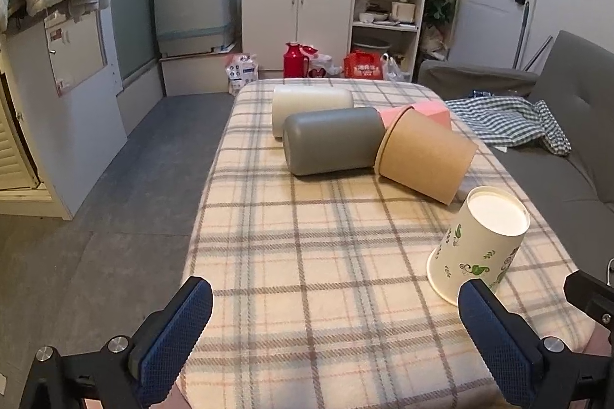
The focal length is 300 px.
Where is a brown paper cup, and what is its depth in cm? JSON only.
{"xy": [420, 154], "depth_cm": 28.7}
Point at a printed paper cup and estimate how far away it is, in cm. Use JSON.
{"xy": [483, 238], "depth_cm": 18.7}
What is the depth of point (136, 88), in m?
1.405
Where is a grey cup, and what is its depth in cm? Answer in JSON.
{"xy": [336, 139], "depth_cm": 30.9}
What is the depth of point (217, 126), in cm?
146.3
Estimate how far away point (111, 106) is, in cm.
113.5
